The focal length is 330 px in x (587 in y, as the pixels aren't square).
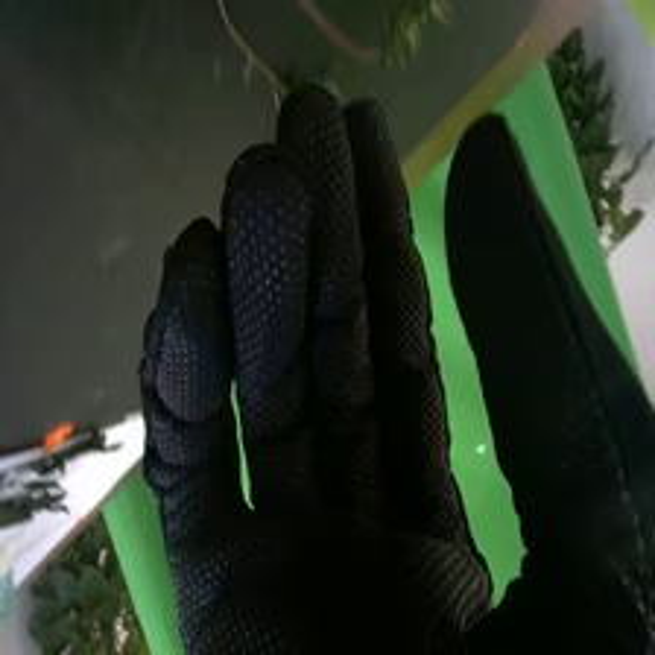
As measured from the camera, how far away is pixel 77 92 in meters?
0.09

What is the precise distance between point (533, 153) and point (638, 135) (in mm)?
1484

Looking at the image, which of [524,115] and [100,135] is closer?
[100,135]

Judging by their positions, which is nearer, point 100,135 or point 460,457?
point 100,135

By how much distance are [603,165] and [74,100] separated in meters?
2.70

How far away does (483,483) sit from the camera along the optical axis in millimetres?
1316

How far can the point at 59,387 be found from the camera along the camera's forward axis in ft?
0.60

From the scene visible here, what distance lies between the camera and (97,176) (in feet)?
0.38

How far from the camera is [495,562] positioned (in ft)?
4.29

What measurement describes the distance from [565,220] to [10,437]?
1.40 meters

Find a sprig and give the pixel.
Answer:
[410, 27]

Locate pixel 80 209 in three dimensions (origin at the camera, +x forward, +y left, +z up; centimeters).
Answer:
(11.9, 9.1, 2.4)

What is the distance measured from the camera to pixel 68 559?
2.44m

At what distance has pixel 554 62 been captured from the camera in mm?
1999

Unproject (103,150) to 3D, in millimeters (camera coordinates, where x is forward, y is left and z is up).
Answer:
(111, 77, 33)

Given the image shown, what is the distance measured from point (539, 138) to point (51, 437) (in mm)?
1369

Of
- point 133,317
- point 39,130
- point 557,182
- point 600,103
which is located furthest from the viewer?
point 600,103

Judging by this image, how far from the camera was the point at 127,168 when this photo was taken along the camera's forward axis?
0.397 ft
